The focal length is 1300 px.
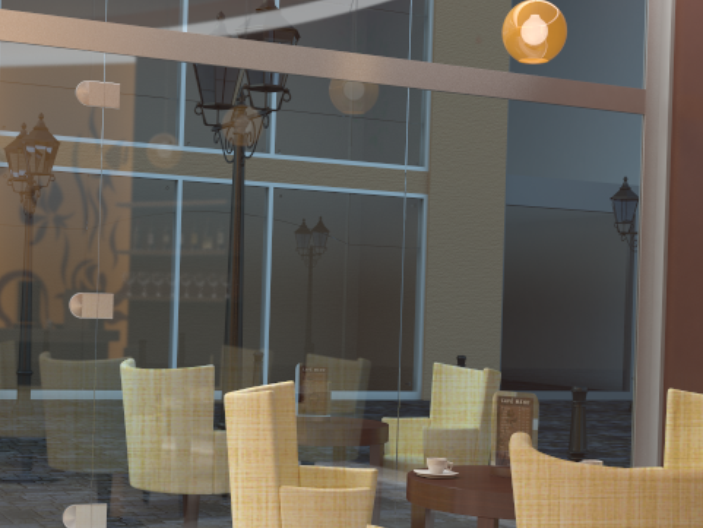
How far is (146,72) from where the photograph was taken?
6.24 meters

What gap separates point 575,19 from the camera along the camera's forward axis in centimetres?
736

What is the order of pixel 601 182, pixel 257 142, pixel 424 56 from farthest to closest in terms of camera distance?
pixel 601 182, pixel 424 56, pixel 257 142

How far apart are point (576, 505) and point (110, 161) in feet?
12.5

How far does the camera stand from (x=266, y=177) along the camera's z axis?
6503 millimetres

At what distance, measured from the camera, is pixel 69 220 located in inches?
238

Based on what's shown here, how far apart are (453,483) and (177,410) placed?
189 cm

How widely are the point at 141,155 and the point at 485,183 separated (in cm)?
194

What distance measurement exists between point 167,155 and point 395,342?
1558 millimetres

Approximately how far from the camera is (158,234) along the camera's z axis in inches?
246

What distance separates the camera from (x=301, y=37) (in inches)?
260

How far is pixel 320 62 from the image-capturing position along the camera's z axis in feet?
21.8

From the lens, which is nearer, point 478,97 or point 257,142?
point 257,142

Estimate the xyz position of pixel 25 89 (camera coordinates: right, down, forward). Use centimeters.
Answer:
(-151, -80, 598)

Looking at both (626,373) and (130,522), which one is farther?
(626,373)

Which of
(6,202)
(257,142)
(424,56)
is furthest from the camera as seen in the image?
(424,56)

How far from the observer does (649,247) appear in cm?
755

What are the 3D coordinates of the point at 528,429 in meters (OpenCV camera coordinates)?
(0.69, 0.64, 5.05)

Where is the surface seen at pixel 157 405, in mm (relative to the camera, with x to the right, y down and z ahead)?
(-941, 686, 6220)

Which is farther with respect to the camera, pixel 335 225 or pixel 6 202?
pixel 335 225

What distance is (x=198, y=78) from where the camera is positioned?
6353 mm

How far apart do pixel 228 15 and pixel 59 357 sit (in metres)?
1.88

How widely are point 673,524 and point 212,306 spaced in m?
3.88
